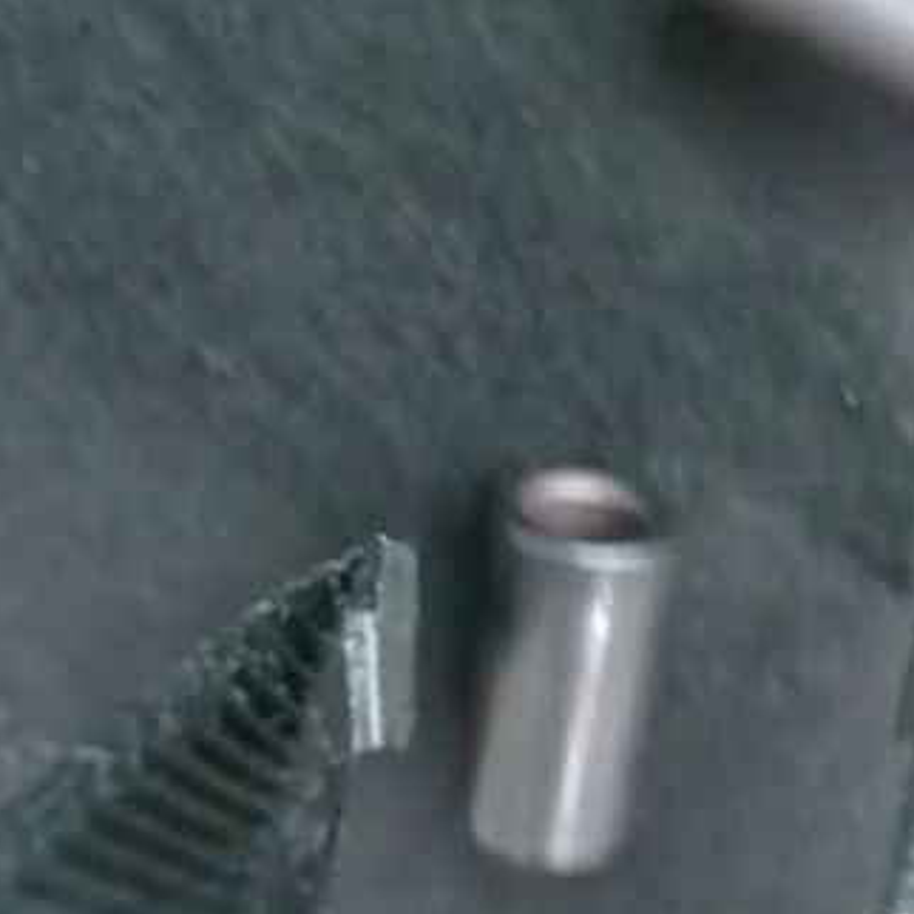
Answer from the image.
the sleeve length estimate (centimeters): 4.1
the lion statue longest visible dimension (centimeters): Not in frame.
